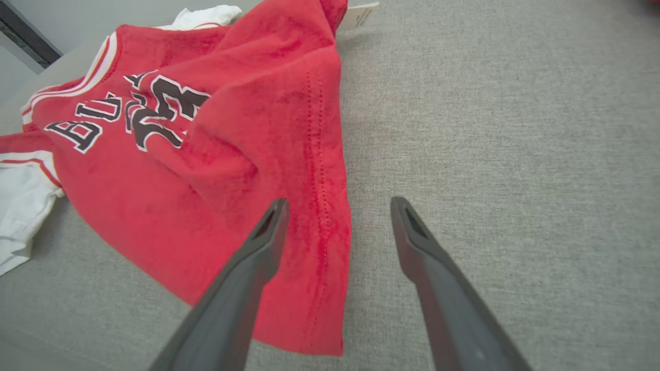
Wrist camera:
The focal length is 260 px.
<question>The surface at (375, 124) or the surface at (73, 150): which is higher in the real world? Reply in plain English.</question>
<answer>The one that's higher is the surface at (73, 150).</answer>
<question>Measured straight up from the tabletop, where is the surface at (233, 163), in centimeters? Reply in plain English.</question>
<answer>The surface at (233, 163) is 2.5 centimetres above the tabletop.</answer>
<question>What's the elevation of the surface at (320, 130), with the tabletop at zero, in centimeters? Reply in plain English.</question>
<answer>Measured up from the tabletop, the surface at (320, 130) is at 3.3 centimetres.</answer>
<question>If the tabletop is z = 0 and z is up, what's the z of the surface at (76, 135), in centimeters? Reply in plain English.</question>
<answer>Measured up from the tabletop, the surface at (76, 135) is at 2.4 centimetres.</answer>
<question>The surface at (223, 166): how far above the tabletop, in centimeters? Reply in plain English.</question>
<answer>Relative to the tabletop, the height of the surface at (223, 166) is 2.4 centimetres.</answer>
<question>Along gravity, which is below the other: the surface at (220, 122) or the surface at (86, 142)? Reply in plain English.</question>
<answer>The one that's lower is the surface at (86, 142).</answer>
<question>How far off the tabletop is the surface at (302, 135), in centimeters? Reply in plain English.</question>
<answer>The surface at (302, 135) is 3.4 centimetres above the tabletop.</answer>
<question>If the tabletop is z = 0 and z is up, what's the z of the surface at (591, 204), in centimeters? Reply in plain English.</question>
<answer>Measured up from the tabletop, the surface at (591, 204) is at 0.0 centimetres.</answer>
